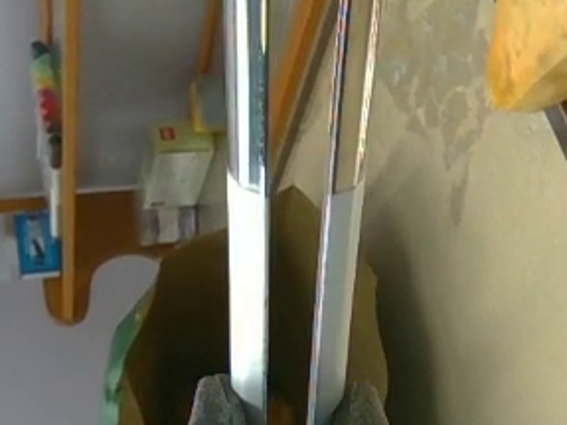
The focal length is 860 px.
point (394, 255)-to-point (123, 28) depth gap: 10 in
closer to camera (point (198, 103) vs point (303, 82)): point (303, 82)
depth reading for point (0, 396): 35 in
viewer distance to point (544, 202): 14 in
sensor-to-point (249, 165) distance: 4 in
